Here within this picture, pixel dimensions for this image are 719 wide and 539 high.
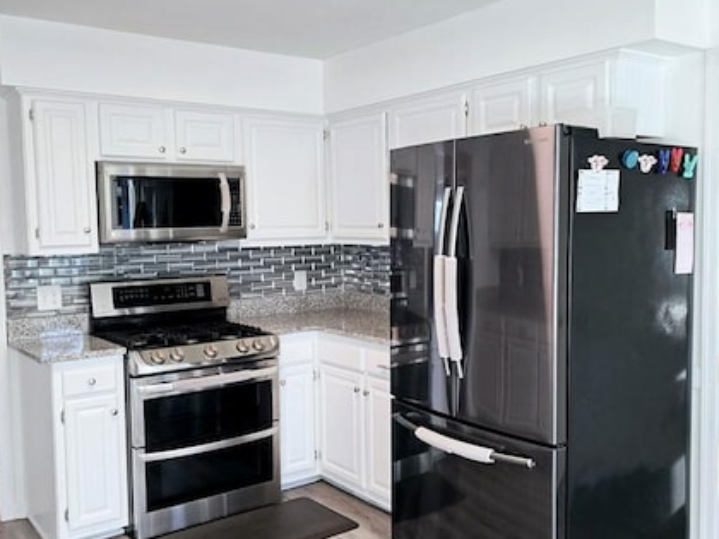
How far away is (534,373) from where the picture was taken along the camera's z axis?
2534 millimetres

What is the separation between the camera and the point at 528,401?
2.56 meters

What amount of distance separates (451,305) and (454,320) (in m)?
0.06

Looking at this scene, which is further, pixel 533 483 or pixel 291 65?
pixel 291 65

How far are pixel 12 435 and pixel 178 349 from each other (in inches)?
40.8

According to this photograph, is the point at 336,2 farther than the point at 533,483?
Yes

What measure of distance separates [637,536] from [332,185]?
2.56 metres

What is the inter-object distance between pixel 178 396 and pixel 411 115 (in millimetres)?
1797

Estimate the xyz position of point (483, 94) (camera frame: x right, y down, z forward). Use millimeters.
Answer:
(559, -784, 3382)

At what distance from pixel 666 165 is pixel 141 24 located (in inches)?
95.5

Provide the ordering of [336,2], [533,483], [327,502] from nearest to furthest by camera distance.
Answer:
1. [533,483]
2. [336,2]
3. [327,502]

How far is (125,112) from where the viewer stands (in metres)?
3.75

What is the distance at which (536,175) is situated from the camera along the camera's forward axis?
2491 millimetres

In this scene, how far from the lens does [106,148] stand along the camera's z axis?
369cm

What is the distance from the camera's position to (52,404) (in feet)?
10.8

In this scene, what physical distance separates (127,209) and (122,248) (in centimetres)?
40

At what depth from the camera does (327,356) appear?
13.2ft

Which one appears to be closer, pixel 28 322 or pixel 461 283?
pixel 461 283

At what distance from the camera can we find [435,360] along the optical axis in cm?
293

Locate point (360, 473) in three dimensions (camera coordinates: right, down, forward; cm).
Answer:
(1, 106, 387)

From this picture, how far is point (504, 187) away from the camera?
2607mm

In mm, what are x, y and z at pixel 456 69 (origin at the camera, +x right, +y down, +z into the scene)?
(448, -926, 3486)

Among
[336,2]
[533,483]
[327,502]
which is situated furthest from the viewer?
[327,502]
